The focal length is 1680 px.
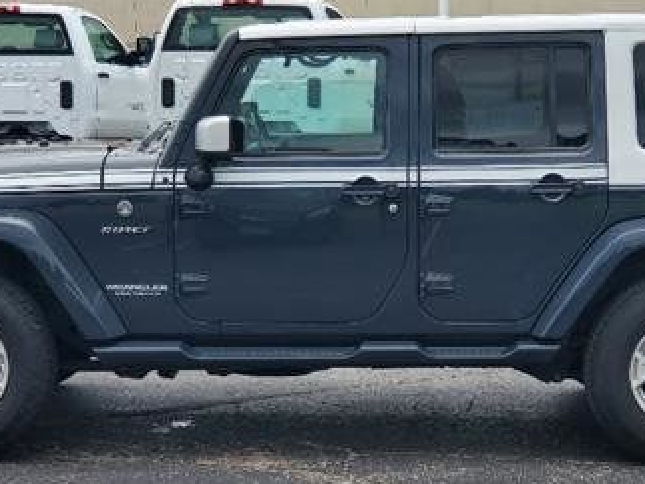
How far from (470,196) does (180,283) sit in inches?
49.5

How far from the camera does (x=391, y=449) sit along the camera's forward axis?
7.30 m

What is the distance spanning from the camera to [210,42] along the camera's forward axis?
1694 cm

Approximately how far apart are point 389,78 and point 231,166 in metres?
0.75

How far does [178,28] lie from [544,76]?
10.5 metres

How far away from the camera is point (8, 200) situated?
702 cm

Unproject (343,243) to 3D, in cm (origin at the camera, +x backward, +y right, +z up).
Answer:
(-693, 9, -1)

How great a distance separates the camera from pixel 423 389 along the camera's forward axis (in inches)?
338

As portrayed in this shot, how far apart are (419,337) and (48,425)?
198 cm

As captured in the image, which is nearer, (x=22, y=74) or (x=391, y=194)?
(x=391, y=194)

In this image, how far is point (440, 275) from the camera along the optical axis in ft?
22.7

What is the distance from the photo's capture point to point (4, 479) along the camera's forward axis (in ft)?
22.6

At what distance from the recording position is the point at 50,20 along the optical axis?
1677 cm

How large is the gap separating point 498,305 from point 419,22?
1217 mm

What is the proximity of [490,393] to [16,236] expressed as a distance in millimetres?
2700

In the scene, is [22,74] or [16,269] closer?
[16,269]

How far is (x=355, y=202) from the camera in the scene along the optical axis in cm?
690

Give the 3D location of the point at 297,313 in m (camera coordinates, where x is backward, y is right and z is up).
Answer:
(-6.97, -0.10, -0.30)

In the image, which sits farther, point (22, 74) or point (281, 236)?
point (22, 74)

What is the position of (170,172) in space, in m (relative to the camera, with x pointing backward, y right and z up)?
(-6.98, -0.63, 0.29)

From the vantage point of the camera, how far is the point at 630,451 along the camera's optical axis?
22.5 feet
